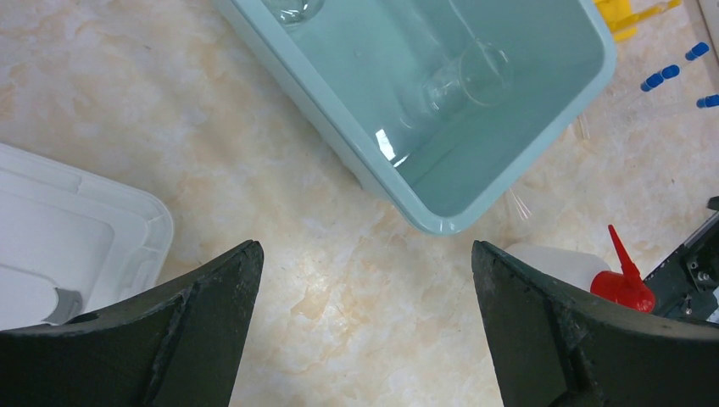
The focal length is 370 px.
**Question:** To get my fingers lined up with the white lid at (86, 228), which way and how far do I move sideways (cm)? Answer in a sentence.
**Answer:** For the fingers to line up with the white lid at (86, 228), the hand should shift 22.8 centimeters left.

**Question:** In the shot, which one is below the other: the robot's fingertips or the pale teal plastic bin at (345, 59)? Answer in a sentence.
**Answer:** The robot's fingertips appear below the pale teal plastic bin at (345, 59) in the shot.

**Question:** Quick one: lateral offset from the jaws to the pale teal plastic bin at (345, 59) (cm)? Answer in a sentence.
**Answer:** For the fingers to line up with the pale teal plastic bin at (345, 59), the hand should shift 2.0 centimeters left.

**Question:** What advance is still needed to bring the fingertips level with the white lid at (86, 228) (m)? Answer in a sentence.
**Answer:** Along the gripper's pointing direction, the white lid at (86, 228) lies ahead of the fingertips by 0.093 meters.

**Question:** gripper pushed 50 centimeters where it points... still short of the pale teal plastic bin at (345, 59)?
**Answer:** No.

